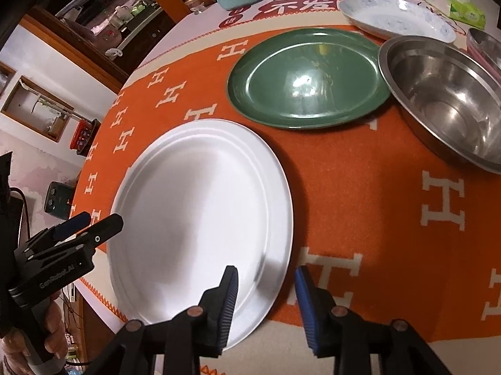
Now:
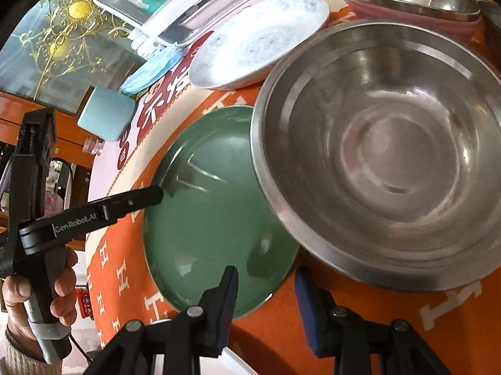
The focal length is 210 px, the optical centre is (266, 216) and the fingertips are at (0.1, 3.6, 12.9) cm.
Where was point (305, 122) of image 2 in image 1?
[407, 71]
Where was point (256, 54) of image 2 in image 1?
[390, 27]
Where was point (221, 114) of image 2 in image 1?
[350, 36]
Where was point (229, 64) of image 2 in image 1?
[368, 19]
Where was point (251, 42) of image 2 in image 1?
[391, 19]
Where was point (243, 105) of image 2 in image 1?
[370, 41]
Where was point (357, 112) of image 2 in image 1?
[433, 90]
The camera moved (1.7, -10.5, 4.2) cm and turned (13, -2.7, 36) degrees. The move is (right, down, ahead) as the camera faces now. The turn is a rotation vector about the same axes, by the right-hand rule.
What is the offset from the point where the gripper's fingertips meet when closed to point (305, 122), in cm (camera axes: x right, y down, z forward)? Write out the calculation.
Match in image 1: (407, 71)
Lens distortion: too large to triangulate
Depth by eye ~ 11.1 cm
Right of the camera ~ 2.3 cm
Down from the camera ~ -5.5 cm
Offset = (right, down, depth) - fingertips = (2.3, -5.5, 11.1) - (0.1, 3.6, 12.9) = (2.2, -9.1, -1.8) cm
Between the fingers? no
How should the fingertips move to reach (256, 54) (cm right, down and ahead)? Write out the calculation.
Match in image 1: (390, 27)
Lens distortion: too large to triangulate
Depth by eye ~ 18.0 cm
Right of the camera ~ -1.1 cm
Down from the camera ~ -17.9 cm
Offset = (right, down, depth) - fingertips = (-1.1, -17.9, 18.0) - (0.1, 3.6, 12.9) = (-1.2, -21.5, 5.1) cm
Between the fingers? no
